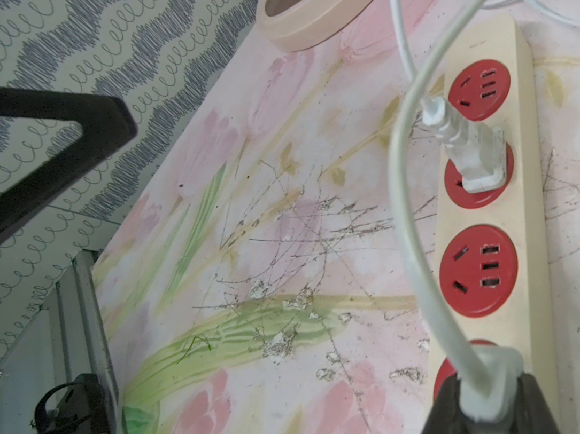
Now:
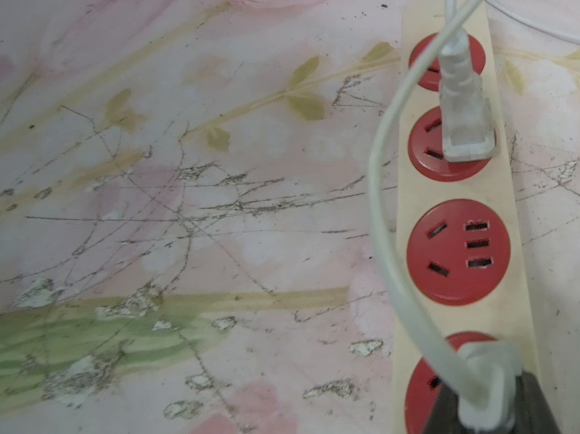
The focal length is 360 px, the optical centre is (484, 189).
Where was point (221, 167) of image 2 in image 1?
[341, 199]
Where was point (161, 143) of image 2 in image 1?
[308, 183]
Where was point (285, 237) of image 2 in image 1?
[378, 254]
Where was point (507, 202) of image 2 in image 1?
[519, 225]
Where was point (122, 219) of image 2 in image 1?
[291, 240]
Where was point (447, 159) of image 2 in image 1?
[467, 191]
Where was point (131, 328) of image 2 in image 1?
[299, 316]
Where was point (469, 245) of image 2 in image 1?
[483, 267]
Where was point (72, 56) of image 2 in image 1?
[262, 123]
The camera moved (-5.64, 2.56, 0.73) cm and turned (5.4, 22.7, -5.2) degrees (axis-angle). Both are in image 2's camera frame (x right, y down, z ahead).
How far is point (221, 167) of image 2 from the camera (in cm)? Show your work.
Same point in image 1: (341, 199)
Lens distortion: small
Without the rotation = (341, 199) rotated by (-5.4, -22.7, 5.2) degrees = (128, 217)
Shift in x = 128 - 221 = -93 px
Pixels from centre = 128 - 484 = -356 px
Depth = (focal length · move right - pixels from centre · move ahead) / shift = (360 · (-5.64) - (-356) · 0.73) / (-93) = (-2030.4 - (-259.88)) / (-93) = -1770.52 / (-93) = 19.0 cm
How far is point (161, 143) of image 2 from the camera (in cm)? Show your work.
Same point in image 1: (308, 183)
Lens distortion: small
Without the rotation = (308, 183) rotated by (-5.4, -22.7, 5.2) degrees = (74, 192)
Shift in x = 74 - 161 = -87 px
Pixels from centre = 74 - 484 = -410 px
Depth = (focal length · move right - pixels from centre · move ahead) / shift = (360 · (-5.64) - (-410) · 0.73) / (-87) = (-2030.4 - (-299.3)) / (-87) = -1731.1 / (-87) = 19.9 cm
